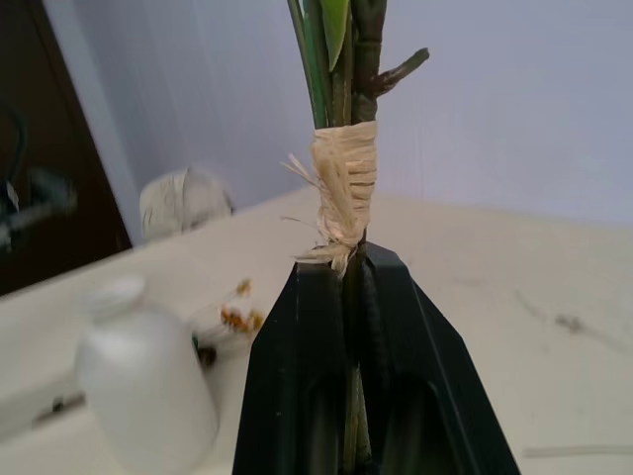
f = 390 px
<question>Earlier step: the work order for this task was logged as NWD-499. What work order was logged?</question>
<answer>The work order logged was NWD-499.</answer>
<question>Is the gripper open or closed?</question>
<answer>Closed around the stems</answer>
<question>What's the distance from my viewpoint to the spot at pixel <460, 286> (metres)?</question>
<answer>approximately 0.447m</answer>
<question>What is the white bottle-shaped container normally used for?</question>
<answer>Holding things such as liquids or flowers</answer>
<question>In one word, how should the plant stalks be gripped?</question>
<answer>Gently</answer>
